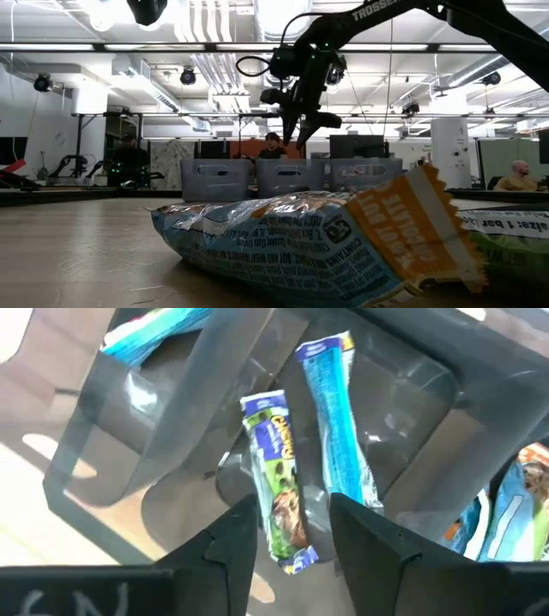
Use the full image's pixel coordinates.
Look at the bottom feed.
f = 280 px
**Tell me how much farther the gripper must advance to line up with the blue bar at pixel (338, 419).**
approx. 8.4 cm

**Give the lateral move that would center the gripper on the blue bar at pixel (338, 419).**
right 3.2 cm

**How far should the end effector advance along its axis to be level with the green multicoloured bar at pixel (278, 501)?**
approx. 7.8 cm

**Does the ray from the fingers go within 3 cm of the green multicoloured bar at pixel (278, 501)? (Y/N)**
N

